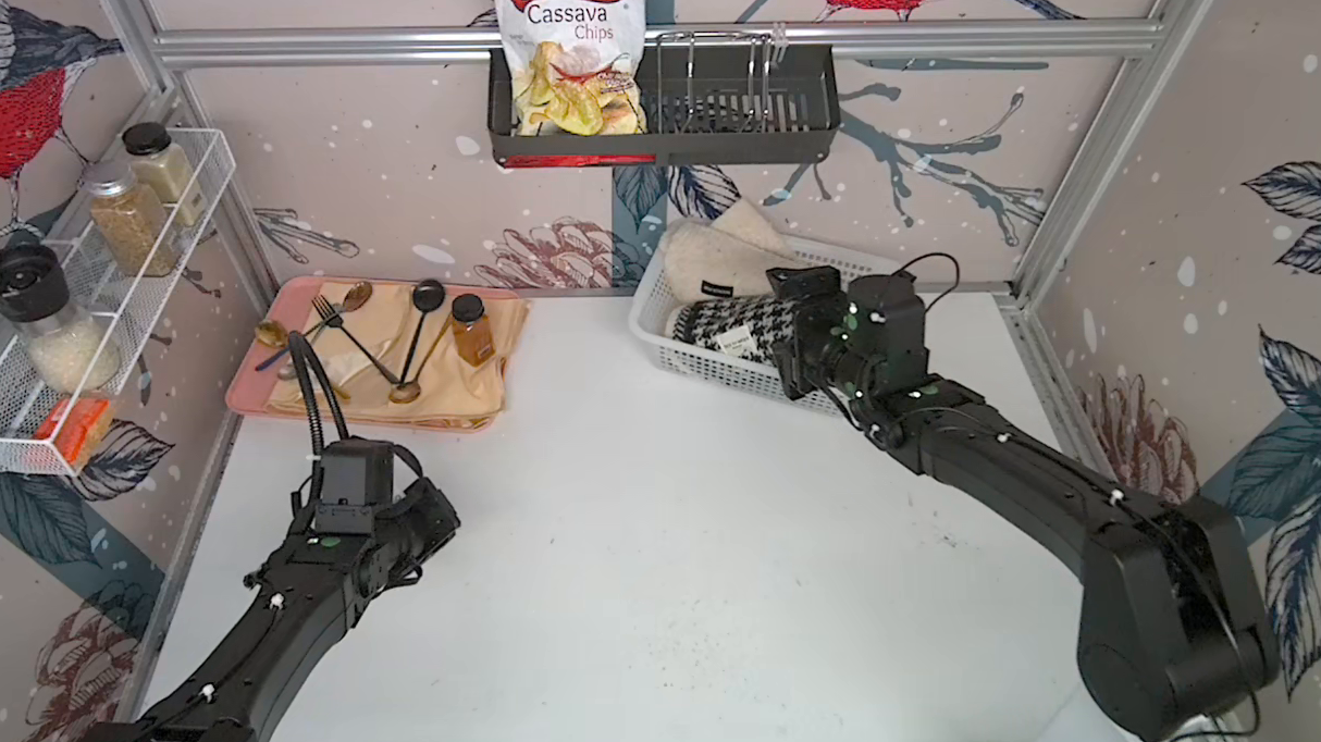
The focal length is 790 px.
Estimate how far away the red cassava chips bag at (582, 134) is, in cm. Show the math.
True size ≈ 14.9 cm
Edge pixels: (516, 135), (647, 133)
Size in the image = √((647 − 516)² + (135 − 133)²) = 131 px
Distance from the camera = focal length × true size ÷ size in the image = 790 × 14.9 ÷ 131 = 89.9 cm
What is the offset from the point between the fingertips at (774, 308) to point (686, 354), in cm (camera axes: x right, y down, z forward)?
-8.6, 5.2, 14.9
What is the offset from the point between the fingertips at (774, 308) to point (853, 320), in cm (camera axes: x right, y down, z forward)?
3.0, 2.3, -19.6
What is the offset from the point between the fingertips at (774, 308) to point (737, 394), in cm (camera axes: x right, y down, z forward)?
-1.4, 10.6, 17.6
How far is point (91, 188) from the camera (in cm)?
74.7
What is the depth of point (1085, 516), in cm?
51.0
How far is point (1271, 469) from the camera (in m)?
0.820
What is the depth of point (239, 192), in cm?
112.6
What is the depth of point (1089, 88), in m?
1.053
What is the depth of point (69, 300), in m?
0.674
